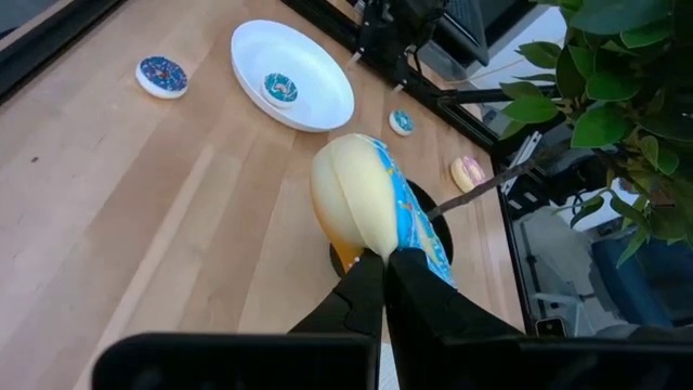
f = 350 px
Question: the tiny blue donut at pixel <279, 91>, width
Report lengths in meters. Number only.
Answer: 0.046

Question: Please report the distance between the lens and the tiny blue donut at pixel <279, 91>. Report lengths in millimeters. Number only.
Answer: 466

